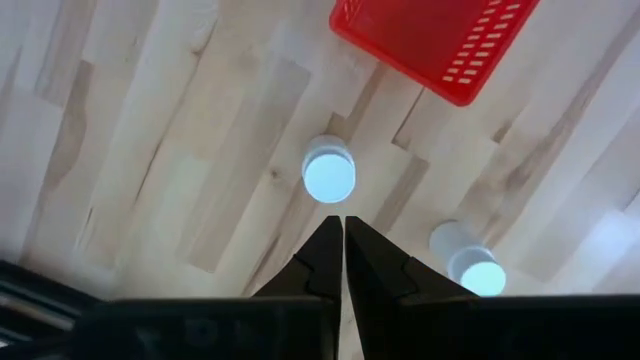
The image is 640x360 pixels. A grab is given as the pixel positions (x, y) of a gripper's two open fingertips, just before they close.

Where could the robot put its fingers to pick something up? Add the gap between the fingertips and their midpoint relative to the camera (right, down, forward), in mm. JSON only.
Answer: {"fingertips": [[292, 169], [364, 162]], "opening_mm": 57, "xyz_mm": [8, -10, 255]}

